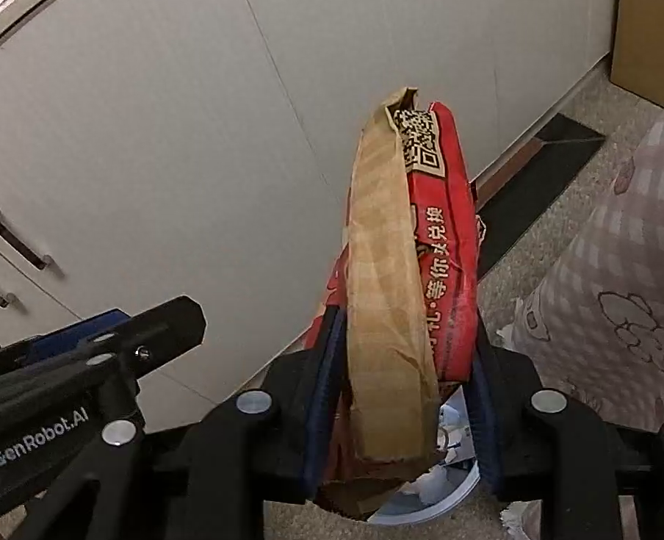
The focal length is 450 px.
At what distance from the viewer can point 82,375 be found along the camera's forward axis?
89mm

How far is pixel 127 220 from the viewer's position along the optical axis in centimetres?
48.6

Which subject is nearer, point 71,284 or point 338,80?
point 71,284

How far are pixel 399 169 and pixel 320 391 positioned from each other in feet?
0.191

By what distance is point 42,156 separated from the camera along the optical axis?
0.378 metres

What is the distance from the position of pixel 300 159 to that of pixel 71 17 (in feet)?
1.157

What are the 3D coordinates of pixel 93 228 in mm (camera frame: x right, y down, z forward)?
(-273, -36, 464)

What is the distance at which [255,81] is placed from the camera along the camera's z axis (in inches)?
18.91

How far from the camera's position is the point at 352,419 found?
0.094 meters

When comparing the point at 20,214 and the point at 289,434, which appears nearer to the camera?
the point at 289,434

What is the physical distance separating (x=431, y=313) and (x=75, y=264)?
494 millimetres

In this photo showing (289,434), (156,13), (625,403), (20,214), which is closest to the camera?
(289,434)

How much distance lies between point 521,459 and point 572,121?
1.150 meters

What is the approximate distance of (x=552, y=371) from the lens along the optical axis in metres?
0.411

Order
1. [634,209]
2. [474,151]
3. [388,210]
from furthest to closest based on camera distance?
[474,151] > [634,209] > [388,210]

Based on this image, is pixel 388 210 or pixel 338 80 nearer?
pixel 388 210

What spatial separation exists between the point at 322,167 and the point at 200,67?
9.54 inches

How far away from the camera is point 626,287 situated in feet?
0.684

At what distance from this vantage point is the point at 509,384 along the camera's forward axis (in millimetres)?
86

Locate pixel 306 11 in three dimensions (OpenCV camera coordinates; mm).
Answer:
(-37, -291, 456)

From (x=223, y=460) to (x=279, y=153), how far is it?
20.80 inches

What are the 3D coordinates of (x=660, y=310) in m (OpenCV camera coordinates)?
(0.168, 0.028, 0.191)

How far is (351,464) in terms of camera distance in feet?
0.326
